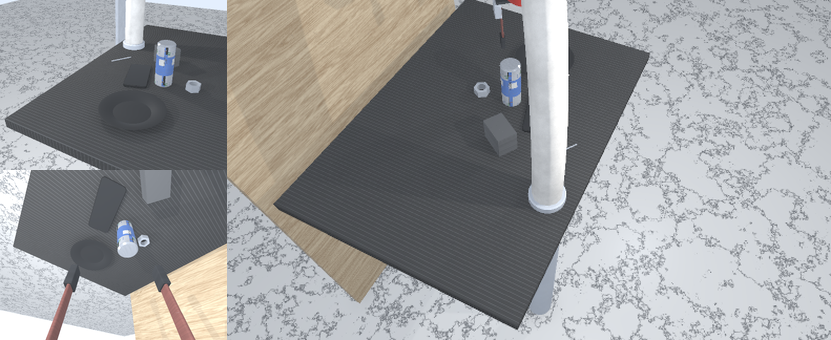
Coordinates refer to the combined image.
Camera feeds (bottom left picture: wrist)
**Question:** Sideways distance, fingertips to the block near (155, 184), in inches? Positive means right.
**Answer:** 3.6

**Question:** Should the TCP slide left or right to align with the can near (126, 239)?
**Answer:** right

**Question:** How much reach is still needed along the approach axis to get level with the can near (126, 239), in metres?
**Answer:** 0.123

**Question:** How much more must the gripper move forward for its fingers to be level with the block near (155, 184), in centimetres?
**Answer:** 17.5

